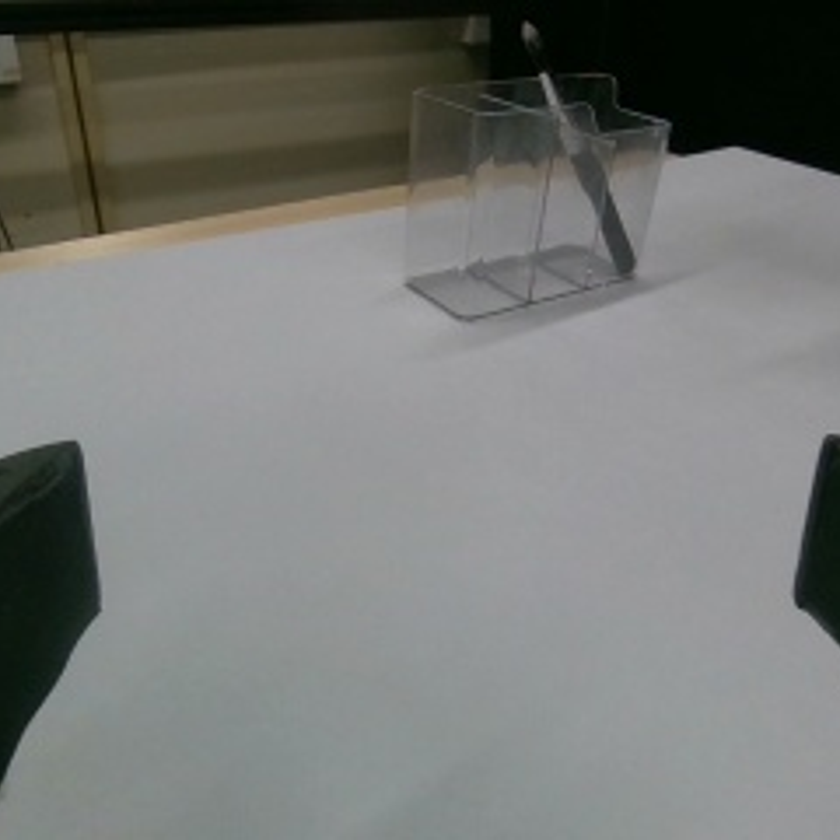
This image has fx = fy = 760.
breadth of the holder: 13.0 centimeters
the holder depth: 35.5 centimeters
